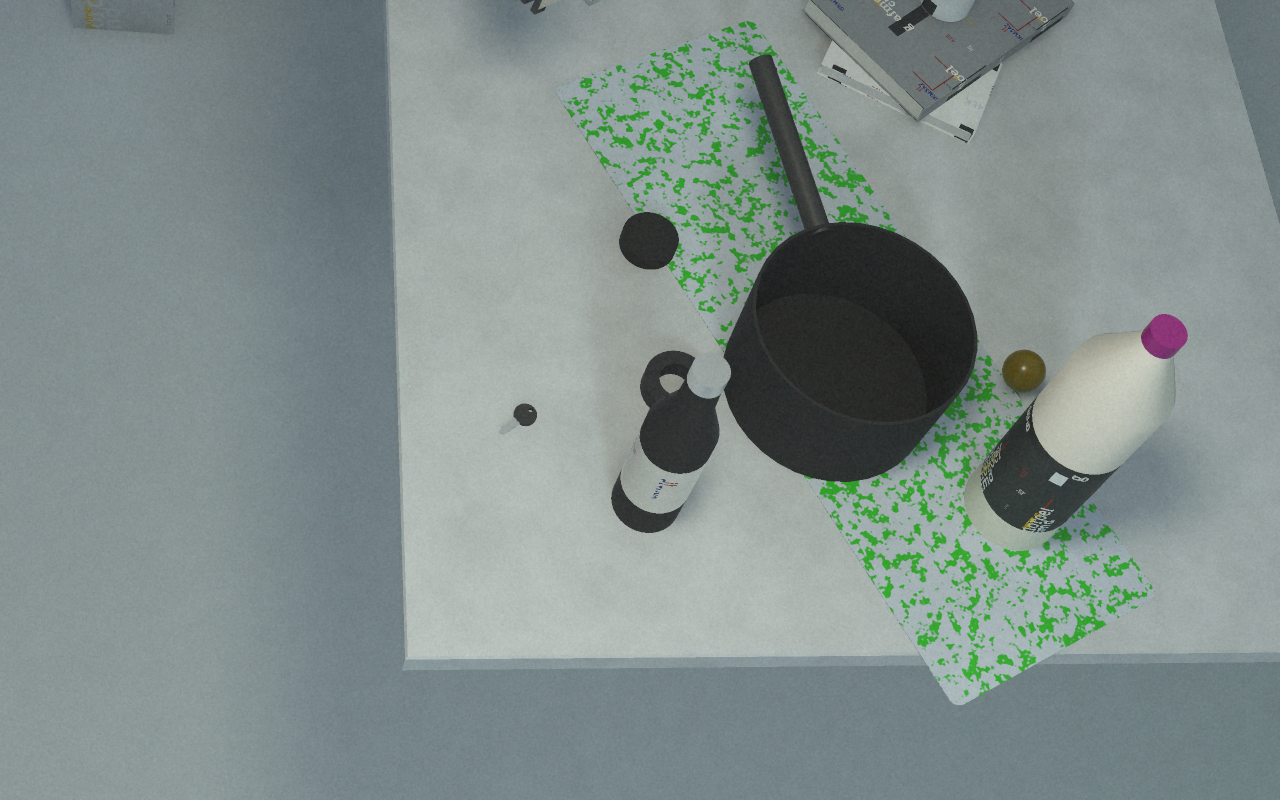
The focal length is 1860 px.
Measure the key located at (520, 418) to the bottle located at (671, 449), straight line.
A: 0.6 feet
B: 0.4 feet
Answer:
A
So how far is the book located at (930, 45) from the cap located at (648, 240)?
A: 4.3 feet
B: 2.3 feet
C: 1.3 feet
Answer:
C
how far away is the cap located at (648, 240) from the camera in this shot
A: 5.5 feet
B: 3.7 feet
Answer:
A
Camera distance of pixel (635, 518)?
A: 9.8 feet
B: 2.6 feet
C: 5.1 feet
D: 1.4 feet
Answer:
C
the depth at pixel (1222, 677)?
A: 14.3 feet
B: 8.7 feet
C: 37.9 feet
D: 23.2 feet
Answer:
B
